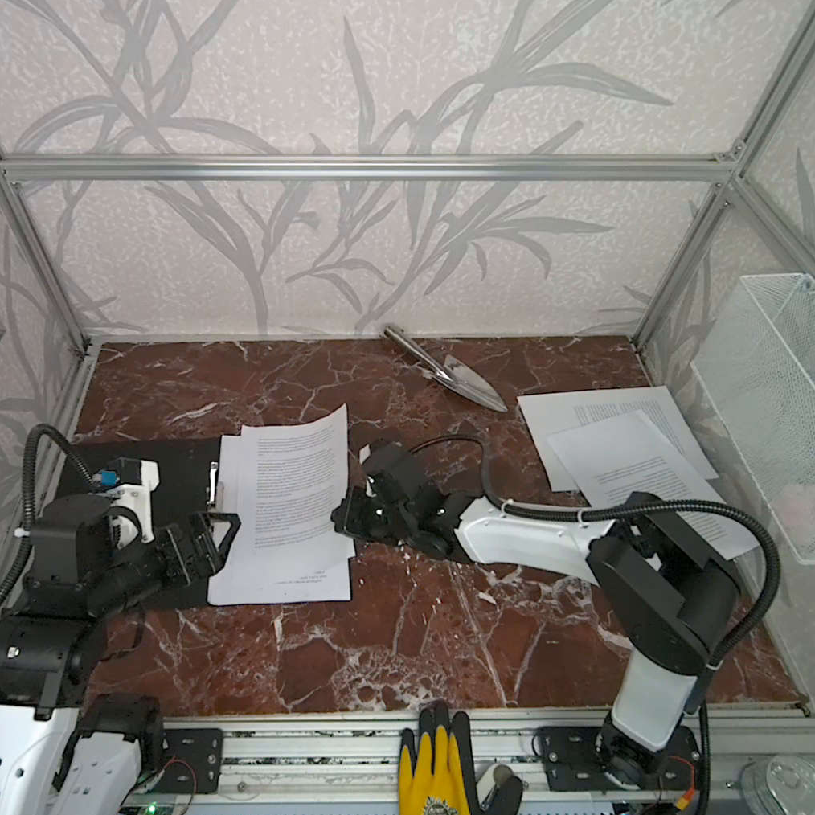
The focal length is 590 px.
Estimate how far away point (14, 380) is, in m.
1.056
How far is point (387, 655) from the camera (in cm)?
84.5
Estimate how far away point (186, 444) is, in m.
1.081
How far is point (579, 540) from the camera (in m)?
0.527
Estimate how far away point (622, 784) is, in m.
0.729
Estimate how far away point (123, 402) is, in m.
1.138
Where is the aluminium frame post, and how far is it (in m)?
(63, 306), 1.174 m
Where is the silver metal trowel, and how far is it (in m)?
(448, 370), 1.176 m
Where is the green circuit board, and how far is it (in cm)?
(155, 812), 72.2 cm
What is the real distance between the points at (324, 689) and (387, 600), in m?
0.154
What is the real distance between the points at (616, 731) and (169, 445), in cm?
79.4
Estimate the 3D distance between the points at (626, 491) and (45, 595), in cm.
90.5
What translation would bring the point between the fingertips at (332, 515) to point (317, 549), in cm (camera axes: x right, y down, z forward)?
-2.3, 5.9, 2.7
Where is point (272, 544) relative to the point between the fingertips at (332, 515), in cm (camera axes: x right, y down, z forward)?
-9.4, 5.1, 2.7
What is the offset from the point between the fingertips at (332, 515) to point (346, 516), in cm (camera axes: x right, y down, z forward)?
1.9, -2.1, -10.7
